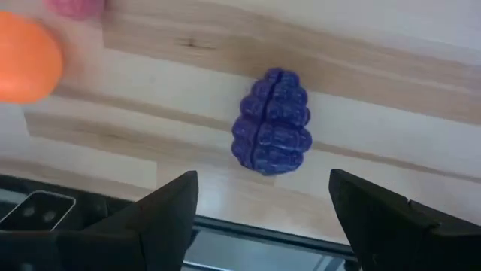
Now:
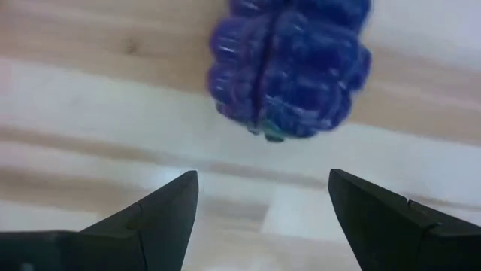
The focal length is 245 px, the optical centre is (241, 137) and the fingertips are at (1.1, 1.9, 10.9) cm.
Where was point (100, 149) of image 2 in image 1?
[168, 113]
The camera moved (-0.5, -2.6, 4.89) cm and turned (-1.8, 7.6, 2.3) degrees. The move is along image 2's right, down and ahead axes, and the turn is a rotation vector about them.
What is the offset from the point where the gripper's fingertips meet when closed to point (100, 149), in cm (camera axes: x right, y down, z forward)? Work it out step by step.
Same point in image 1: (168, 113)
Lens distortion: small
Corrected for the turn = (168, 113) rotated by (1.8, -7.6, -2.3) degrees = (129, 108)
Parallax in y = 108 - 149 = -41 px
Pixels from centre = 108 - 137 = -29 px
Depth = (focal length * move down - pixels from centre * move ahead) / parallax = (245 * (-2.6) - (-29) * 4.89) / (-41) = (-637 - (-141.81)) / (-41) = -495.19 / (-41) = 12.1 cm
Right of the camera = (x - centre x) * depth / focal length = (100 - 241) * 12.1 / 245 = -7.0 cm
Down from the camera = (y - centre y) * depth / focal length = (149 - 137) * 12.1 / 245 = 0.6 cm
Offset = (right, down, depth) - fingertips = (-7.0, 0.6, 12.1) - (1.1, 1.9, 10.9) = (-8.1, -1.3, 1.2) cm
Between the fingers? no
